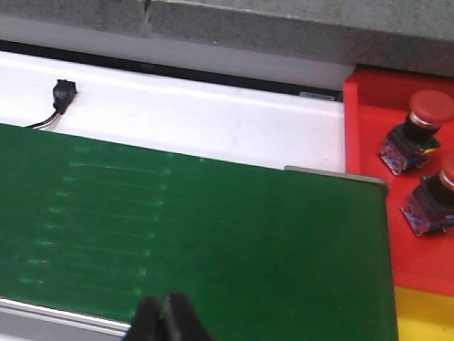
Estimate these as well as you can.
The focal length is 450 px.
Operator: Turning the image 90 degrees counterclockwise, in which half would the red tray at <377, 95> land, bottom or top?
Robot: Top.
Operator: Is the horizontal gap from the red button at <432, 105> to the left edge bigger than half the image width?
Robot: Yes.
